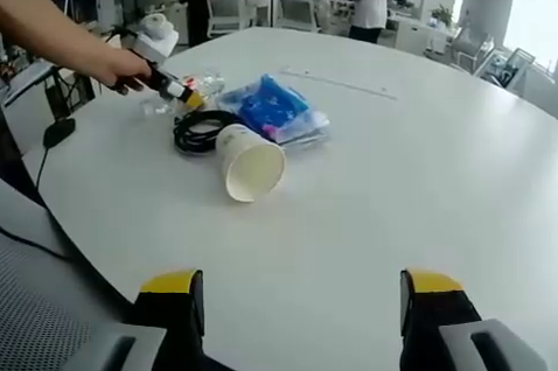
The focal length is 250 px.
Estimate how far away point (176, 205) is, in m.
0.266
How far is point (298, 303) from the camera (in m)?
0.193
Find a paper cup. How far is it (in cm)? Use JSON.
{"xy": [253, 162], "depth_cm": 25.8}
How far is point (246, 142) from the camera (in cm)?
25.5
